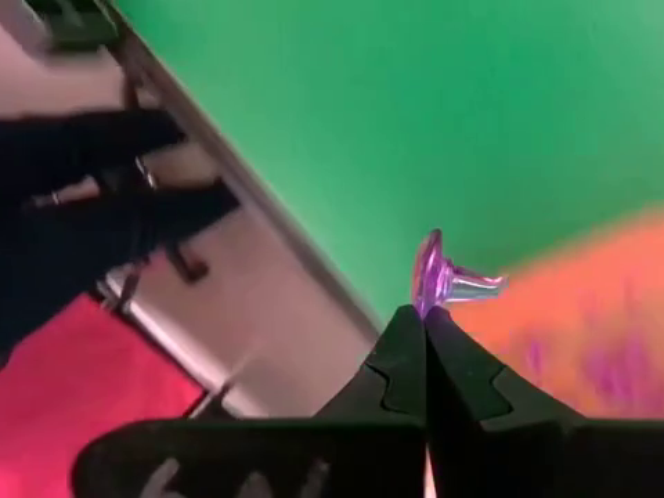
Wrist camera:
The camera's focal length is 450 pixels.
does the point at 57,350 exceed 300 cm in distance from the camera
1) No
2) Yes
1
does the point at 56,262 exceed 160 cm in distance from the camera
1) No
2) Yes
1
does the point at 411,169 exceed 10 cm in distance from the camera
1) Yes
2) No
1
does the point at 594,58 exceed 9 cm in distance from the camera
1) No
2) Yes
2
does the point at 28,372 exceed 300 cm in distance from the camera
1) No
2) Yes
1
